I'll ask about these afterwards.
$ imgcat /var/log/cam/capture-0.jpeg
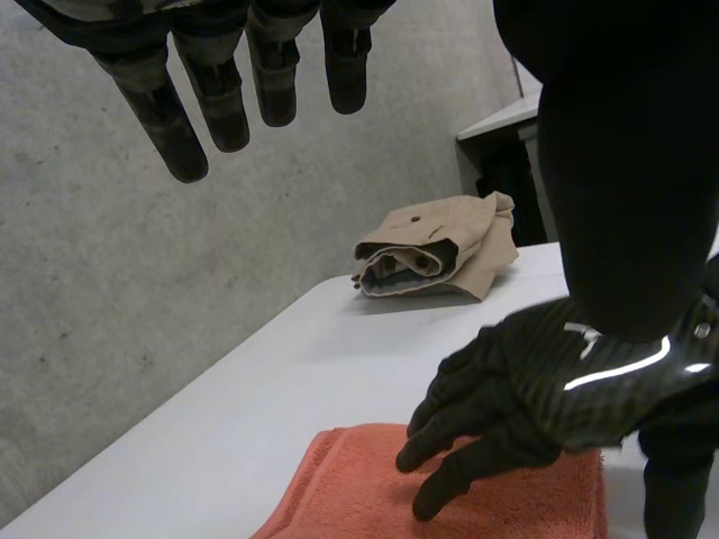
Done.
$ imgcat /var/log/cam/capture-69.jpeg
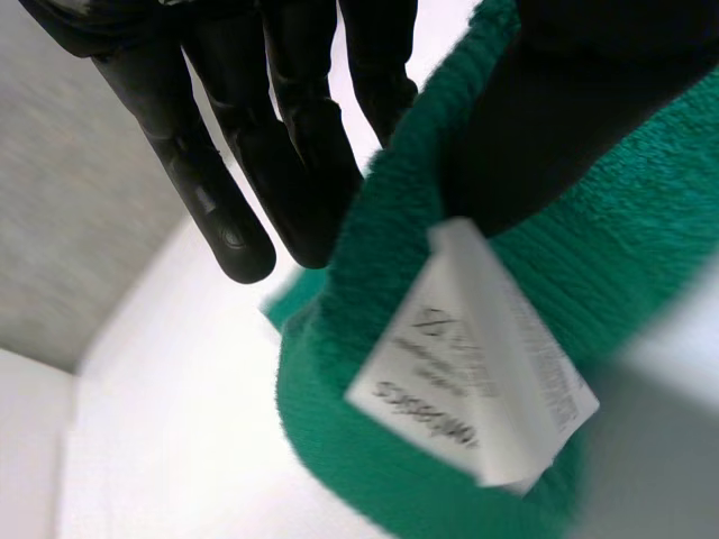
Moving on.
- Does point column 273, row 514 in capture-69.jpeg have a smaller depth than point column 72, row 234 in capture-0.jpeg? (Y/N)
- Y
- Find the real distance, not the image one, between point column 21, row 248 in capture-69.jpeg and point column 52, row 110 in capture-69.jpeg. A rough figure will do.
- Around 19 centimetres
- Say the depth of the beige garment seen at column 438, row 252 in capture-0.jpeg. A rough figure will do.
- Around 61 centimetres
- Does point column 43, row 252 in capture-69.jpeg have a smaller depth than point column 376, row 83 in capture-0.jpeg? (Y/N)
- Y
